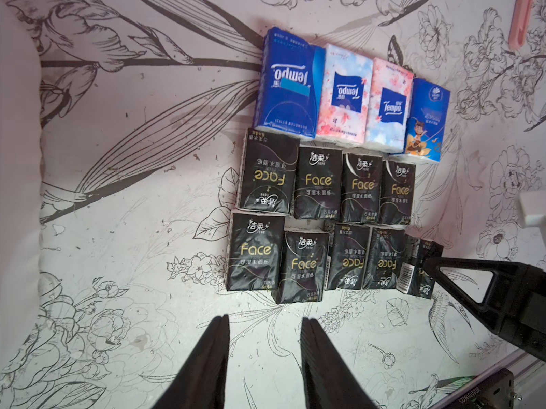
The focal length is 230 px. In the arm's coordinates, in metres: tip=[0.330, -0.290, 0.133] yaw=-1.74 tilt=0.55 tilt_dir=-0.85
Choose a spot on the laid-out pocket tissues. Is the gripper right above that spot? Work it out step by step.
Laid-out pocket tissues: at (318, 187)
Where the gripper would land: (219, 254)
Gap right in the image ≈ 0.085 m
Gap up in the image ≈ 0.056 m
Image right, in the arm's axes = (cos(yaw), sin(yaw)) = (cos(-1.74), sin(-1.74)) = (-0.168, -0.986)
Image up, in the arm's axes = (-sin(yaw), cos(yaw)) = (0.986, -0.168)
Move = gap right * image right + gap up * image up = 0.085 * (-0.168, -0.986) + 0.056 * (0.986, -0.168) = (0.041, -0.093) m
Goal = tip + move = (0.330, -0.290) + (0.041, -0.093) = (0.371, -0.383) m
Length of the move = sqrt(0.041^2 + (-0.093)^2) = 0.102 m
Lined up (within 0.02 m)? 0.102 >= 0.02, so no
